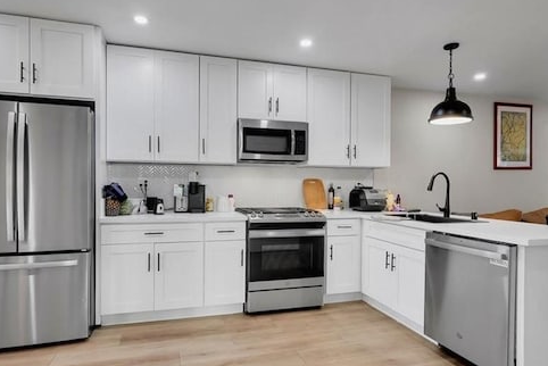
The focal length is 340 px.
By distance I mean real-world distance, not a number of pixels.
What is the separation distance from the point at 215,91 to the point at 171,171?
96cm

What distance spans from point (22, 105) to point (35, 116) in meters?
0.11

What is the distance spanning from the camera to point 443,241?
8.05ft

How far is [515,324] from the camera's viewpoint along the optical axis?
6.54 ft

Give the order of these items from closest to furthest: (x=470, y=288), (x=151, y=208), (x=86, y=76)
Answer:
(x=470, y=288), (x=86, y=76), (x=151, y=208)

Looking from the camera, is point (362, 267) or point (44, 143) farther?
point (362, 267)

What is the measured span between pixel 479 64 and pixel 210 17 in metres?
2.90

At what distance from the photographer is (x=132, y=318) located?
293 centimetres

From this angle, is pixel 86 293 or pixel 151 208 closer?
pixel 86 293

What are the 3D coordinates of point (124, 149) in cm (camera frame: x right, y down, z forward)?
(-141, -31, 313)

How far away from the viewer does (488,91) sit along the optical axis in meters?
4.88

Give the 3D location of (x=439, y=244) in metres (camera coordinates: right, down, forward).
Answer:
(1.19, 0.45, 2.48)

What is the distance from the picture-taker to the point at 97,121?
9.33 ft

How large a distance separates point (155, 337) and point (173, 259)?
2.09 ft

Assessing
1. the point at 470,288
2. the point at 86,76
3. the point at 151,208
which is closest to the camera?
the point at 470,288

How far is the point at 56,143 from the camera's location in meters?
2.50

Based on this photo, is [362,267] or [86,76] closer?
[86,76]

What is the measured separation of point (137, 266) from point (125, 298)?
284 mm

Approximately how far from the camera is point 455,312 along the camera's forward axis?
92.9 inches

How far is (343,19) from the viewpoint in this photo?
275 cm

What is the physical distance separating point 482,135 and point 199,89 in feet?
13.7

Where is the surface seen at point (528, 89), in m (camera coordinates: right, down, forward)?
(3.42, -1.26, 4.76)

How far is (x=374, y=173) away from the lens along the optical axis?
4.49 m
